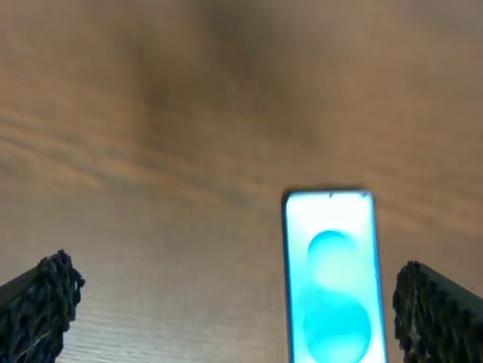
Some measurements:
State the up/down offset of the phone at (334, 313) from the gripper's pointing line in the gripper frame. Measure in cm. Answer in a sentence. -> From the hand camera's perspective, the phone is offset from the gripper centerline by 16.4 centimeters down.
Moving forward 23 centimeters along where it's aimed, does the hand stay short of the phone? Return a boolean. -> False
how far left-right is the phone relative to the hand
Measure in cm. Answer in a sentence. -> The side-to-side move that centers the gripper on the phone is 7.4 centimeters to the right.
